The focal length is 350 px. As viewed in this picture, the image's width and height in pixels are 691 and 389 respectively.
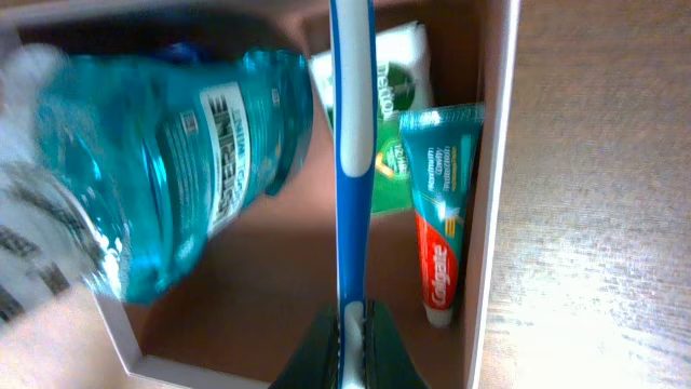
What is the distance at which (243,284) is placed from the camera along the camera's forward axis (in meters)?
0.274

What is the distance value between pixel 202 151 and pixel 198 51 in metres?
0.119

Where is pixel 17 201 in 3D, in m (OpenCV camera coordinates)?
(-0.067, 0.002, 0.072)

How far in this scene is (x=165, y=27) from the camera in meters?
0.207

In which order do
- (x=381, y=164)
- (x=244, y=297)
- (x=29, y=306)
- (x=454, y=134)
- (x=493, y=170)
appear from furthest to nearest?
(x=244, y=297) > (x=381, y=164) > (x=454, y=134) > (x=493, y=170) > (x=29, y=306)

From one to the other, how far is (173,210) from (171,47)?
149 millimetres

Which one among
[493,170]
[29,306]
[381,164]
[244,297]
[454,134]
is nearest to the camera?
[29,306]

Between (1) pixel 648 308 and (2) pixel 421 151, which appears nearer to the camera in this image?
(2) pixel 421 151

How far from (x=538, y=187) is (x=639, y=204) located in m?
0.049

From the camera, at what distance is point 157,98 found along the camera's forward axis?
0.098 metres

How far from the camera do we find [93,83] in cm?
8.8

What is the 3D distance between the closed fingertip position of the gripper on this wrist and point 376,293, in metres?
0.153

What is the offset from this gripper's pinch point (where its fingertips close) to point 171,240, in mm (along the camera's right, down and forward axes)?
(-52, -21, 11)

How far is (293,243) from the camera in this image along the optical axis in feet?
0.815

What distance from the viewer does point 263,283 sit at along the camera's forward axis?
0.880 ft

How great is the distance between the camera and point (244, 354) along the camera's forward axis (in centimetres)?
21.4

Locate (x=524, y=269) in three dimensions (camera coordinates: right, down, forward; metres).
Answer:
(0.110, 0.046, 0.210)

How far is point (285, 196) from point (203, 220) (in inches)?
4.58

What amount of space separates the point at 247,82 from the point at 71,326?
1.308ft

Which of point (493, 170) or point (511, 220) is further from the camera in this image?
point (511, 220)

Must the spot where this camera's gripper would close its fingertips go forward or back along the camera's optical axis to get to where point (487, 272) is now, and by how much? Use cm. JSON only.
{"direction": "forward", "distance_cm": 2.5}

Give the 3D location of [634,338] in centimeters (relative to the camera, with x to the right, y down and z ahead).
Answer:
(17.5, 8.7, 20.8)

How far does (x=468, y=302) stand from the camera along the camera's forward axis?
175 mm

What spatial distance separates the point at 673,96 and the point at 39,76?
26.1 centimetres

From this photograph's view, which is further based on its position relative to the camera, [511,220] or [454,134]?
[511,220]

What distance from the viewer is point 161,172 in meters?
0.096

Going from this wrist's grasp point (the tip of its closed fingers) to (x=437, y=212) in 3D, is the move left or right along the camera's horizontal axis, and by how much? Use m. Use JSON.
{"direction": "right", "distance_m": 0.045}
